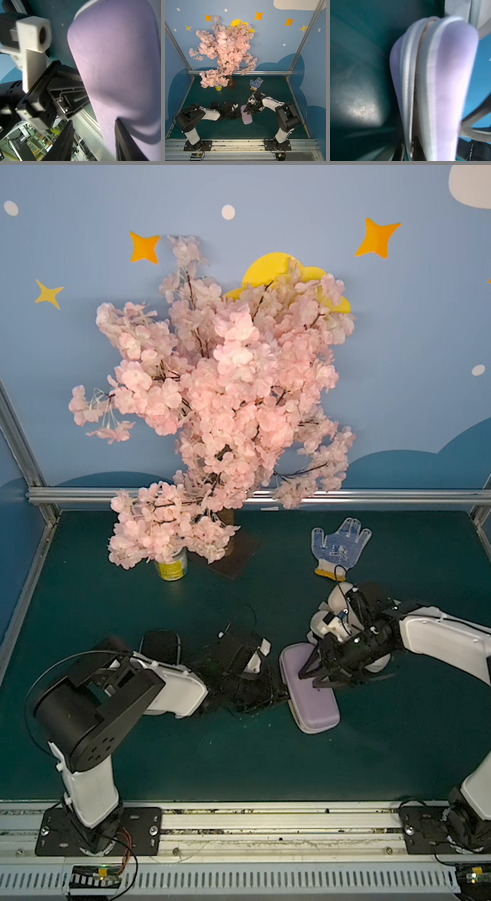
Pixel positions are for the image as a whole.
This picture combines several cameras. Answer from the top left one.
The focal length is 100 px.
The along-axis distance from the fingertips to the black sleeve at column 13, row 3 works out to 20 centimeters.
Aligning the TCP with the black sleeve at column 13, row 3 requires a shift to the left.
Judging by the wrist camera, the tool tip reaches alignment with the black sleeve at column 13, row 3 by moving up.
